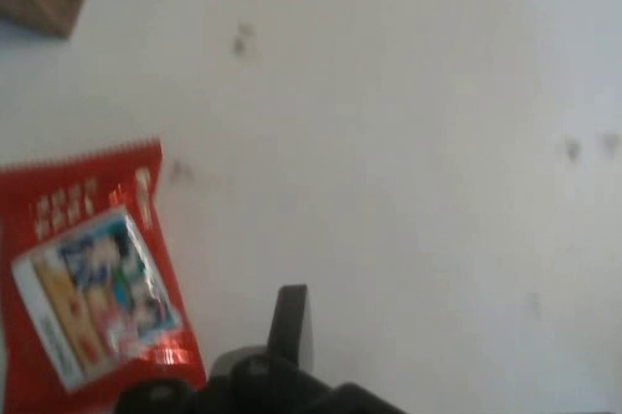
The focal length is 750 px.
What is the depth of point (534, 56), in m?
0.395
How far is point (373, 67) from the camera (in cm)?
38.7
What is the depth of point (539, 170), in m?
0.385
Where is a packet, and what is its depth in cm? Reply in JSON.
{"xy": [82, 285], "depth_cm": 34.1}
